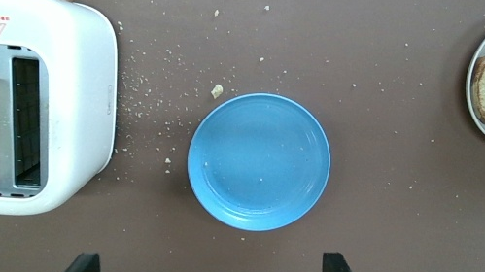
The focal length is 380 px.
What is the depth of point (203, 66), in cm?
51.7
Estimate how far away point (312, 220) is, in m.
0.567
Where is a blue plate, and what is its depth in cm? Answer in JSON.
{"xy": [259, 153], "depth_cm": 53.8}
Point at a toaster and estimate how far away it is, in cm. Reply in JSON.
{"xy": [49, 46], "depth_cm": 34.9}
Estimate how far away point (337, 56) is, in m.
0.524
